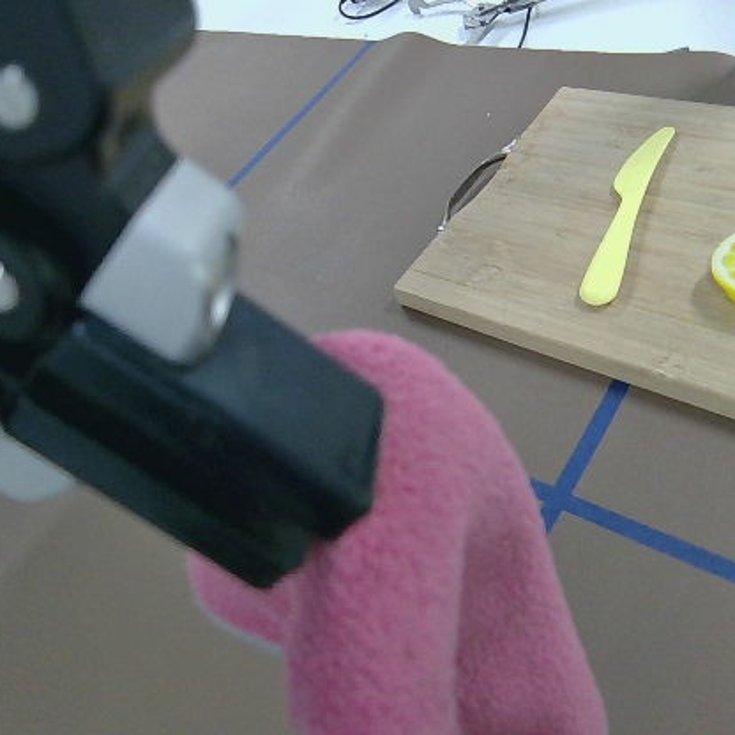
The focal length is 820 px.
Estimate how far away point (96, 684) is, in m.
0.443
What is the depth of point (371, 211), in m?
0.647
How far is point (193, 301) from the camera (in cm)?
9.5
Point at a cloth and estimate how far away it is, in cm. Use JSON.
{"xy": [426, 624], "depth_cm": 11.5}
